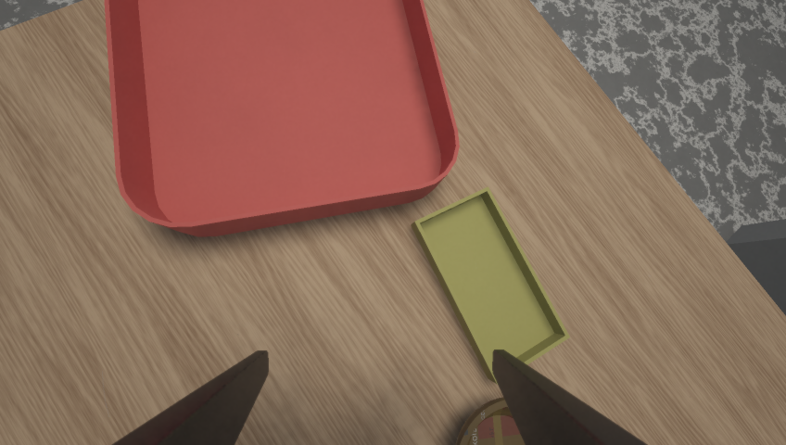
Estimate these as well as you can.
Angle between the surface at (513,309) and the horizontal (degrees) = 0 deg
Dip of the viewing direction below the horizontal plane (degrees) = 76 deg
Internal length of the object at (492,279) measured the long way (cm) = 12 centimetres
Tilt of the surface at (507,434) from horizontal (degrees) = 0 deg
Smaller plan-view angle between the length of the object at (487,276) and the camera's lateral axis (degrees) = 63 deg
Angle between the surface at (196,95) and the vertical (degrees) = 90 deg
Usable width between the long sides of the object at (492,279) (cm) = 6 centimetres
